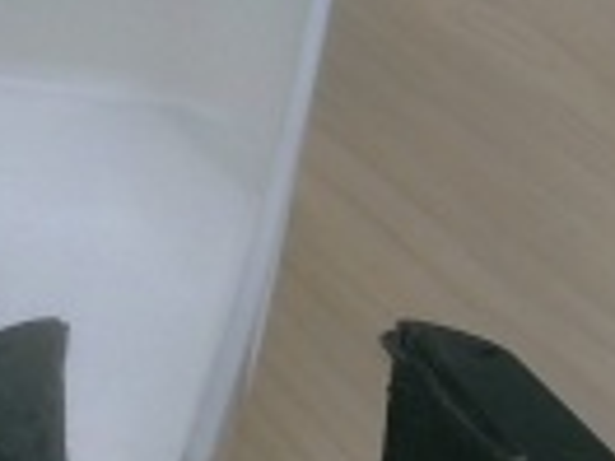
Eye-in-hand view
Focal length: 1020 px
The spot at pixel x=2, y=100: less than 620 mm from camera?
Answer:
Yes.
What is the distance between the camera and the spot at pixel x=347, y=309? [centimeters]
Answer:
About 23 cm.
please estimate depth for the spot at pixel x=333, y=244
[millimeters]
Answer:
About 248 mm.
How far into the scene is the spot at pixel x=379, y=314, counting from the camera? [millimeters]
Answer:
About 234 mm.
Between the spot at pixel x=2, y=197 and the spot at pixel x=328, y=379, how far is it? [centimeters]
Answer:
About 9 cm.
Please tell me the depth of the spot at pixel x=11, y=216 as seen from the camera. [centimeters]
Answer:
About 23 cm.
